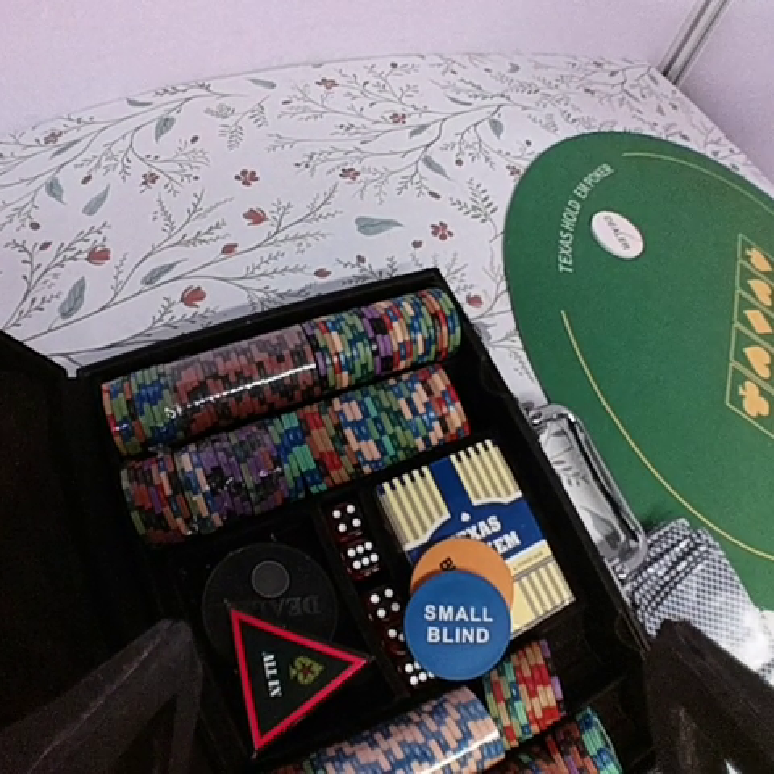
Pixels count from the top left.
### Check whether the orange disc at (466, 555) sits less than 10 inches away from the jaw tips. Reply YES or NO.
YES

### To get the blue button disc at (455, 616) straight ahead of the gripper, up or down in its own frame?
Go down.

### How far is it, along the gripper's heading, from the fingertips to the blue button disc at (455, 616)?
Roughly 93 millimetres.

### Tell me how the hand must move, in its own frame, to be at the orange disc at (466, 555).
Shift 20 millimetres right, 86 millimetres down and 119 millimetres forward.

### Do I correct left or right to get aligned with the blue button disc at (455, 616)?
My answer: right.

